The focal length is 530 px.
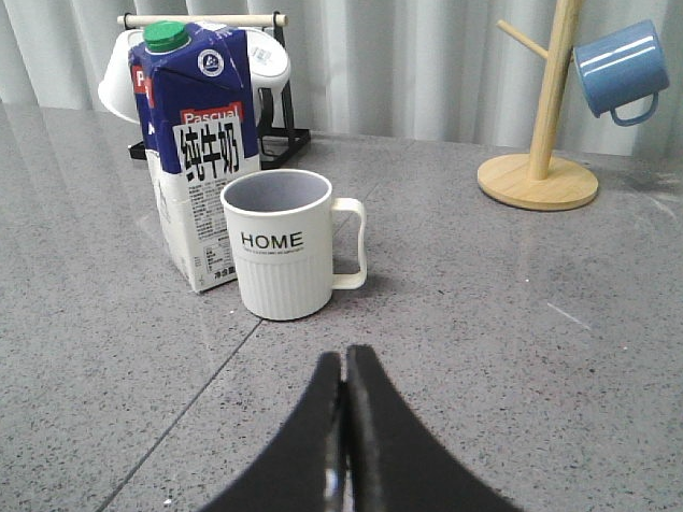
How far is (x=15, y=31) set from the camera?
37.63 inches

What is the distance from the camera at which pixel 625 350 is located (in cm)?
37.7

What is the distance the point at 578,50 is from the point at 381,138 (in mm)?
304

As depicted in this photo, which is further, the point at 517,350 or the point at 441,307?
the point at 441,307

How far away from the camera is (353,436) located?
91mm

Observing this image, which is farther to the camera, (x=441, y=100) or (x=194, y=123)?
(x=441, y=100)

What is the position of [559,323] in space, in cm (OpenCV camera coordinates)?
(16.4, 5.0, 40.3)

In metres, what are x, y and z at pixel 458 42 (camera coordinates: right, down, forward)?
(0.157, -0.285, 0.707)

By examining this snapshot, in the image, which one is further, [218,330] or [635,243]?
[635,243]

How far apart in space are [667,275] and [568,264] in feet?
0.251

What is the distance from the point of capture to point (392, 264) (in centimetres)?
48.1

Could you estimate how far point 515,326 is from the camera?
15.80 inches

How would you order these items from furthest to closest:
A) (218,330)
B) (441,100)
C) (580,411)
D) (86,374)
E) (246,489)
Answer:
1. (441,100)
2. (218,330)
3. (86,374)
4. (580,411)
5. (246,489)

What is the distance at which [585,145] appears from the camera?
28.84 inches

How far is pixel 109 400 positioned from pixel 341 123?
22.08 inches

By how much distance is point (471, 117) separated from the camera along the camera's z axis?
2.512 ft

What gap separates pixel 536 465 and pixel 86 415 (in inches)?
10.79

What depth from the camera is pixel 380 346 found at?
0.387m

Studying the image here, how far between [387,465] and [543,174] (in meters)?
0.575

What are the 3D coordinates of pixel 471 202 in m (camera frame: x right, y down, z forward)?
(0.142, -0.058, 0.580)

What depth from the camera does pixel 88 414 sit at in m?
0.342

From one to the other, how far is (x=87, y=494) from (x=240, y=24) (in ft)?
1.704

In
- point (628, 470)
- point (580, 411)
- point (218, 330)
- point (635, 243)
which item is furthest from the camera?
point (635, 243)
